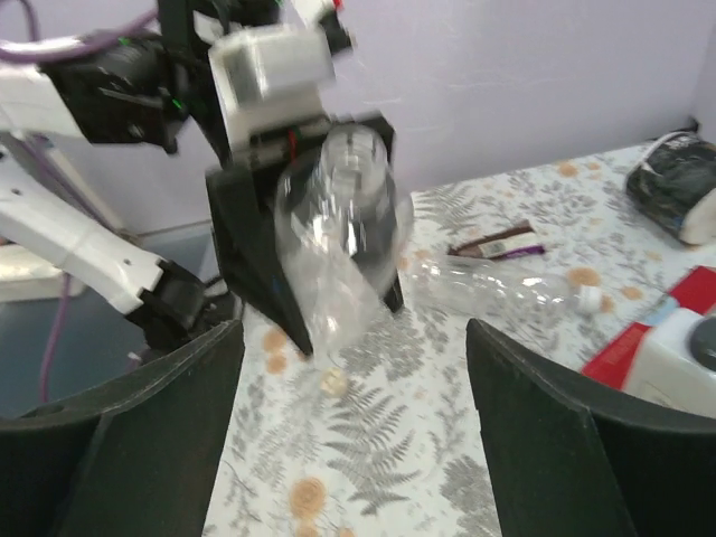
* **the floral cloth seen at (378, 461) horizontal side vs hand:** Right.
* **the floral cloth forward separation from the gripper tips along the tool axis:** 6.2 centimetres.
